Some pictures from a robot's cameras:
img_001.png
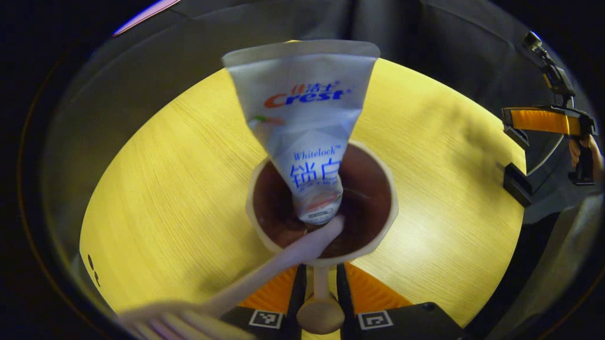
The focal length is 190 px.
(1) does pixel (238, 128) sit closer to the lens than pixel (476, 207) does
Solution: No
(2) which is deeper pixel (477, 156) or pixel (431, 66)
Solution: Pixel (431, 66)
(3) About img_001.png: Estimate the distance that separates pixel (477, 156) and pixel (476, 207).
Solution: Roughly 10.2 cm
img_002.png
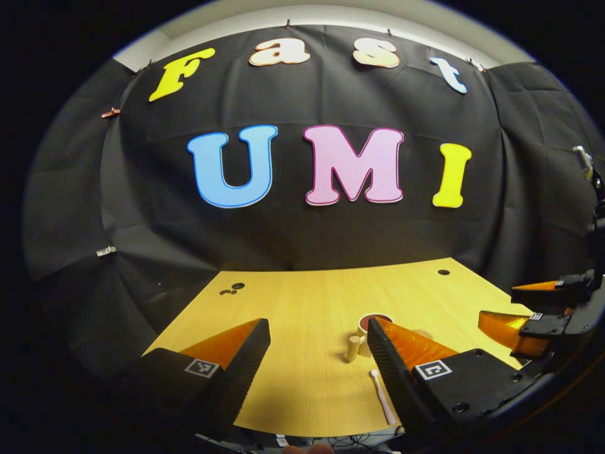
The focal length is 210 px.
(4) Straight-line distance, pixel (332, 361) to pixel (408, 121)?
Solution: Roughly 86.2 cm
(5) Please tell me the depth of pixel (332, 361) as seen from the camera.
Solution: Roughly 33.9 cm
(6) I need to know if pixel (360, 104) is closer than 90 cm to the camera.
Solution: Yes
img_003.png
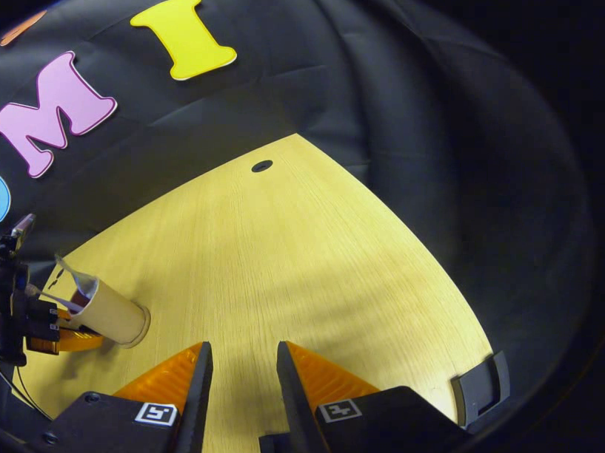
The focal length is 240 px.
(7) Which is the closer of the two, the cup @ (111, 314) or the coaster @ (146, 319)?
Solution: The cup
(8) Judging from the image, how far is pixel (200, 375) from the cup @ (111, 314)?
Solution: Roughly 23.7 cm
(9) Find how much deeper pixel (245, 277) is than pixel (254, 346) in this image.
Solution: Roughly 8.0 cm
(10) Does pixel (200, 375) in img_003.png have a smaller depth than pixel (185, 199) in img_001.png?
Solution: Yes
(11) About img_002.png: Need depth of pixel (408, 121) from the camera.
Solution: Roughly 56.4 cm
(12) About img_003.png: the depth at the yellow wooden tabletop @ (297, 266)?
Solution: Roughly 28.6 cm
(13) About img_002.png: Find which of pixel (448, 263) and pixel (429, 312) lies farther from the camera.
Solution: Pixel (448, 263)
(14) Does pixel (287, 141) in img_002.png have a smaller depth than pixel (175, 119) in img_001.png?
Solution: No
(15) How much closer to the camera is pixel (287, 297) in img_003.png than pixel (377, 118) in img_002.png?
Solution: 31.1 cm
